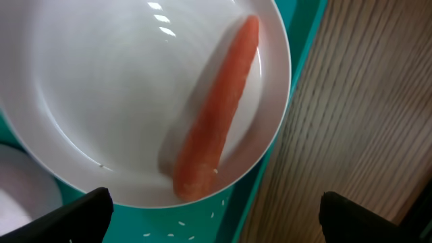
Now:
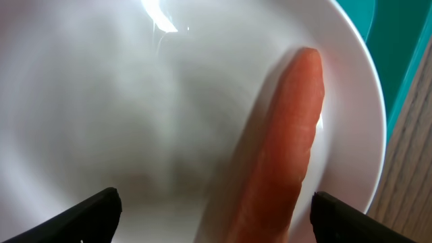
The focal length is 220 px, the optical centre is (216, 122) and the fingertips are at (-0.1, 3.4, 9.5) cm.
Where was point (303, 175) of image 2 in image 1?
[239, 94]
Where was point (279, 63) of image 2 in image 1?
[235, 23]
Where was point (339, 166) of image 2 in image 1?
[268, 97]
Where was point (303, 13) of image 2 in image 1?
out of view
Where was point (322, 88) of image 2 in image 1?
[257, 39]
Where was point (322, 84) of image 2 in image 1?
[259, 37]
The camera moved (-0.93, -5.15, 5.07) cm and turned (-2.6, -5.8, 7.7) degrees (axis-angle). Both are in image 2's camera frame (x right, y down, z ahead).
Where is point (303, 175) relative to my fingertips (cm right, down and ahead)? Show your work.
In image 1: (239, 94)
Lens distortion: small
Corrected for the turn = (239, 94) rotated by (2.6, 5.8, -7.7) degrees = (257, 79)
Disparity in y = 79 - 175 = -96 px
Pixels from centre = 79 - 122 = -43 px
Depth = (focal length * move down - pixels from centre * move ahead) / disparity = (220 * (-5.15) - (-43) * 5.07) / (-96) = (-1133 - (-218.01)) / (-96) = -914.99 / (-96) = 9.5 cm
Right of the camera = (x - centre x) * depth / focal length = (303 - 216) * 9.5 / 220 = 3.8 cm
Down from the camera = (y - centre y) * depth / focal length = (175 - 122) * 9.5 / 220 = 2.3 cm
From the fingertips = (right, down, depth) - fingertips = (3.8, 2.3, 9.5) - (-0.1, 3.4, 9.5) = (3.9, -1.1, 0.0) cm
Between the fingers? maybe
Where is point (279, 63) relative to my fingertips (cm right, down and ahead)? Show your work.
In image 1: (235, 23)
Lens distortion: small
Corrected for the turn = (235, 23) rotated by (2.6, 5.8, -7.7) degrees = (244, 6)
Disparity in y = 6 - 63 = -57 px
Pixels from centre = 6 - 122 = -116 px
Depth = (focal length * move down - pixels from centre * move ahead) / disparity = (220 * (-5.15) - (-116) * 5.07) / (-57) = (-1133 - (-588.12)) / (-57) = -544.88 / (-57) = 9.6 cm
Right of the camera = (x - centre x) * depth / focal length = (279 - 216) * 9.6 / 220 = 2.7 cm
Down from the camera = (y - centre y) * depth / focal length = (63 - 122) * 9.6 / 220 = -2.6 cm
From the fingertips = (right, down, depth) - fingertips = (2.7, -2.6, 9.6) - (-0.1, 3.4, 9.5) = (2.8, -6.0, 0.1) cm
Between the fingers? no
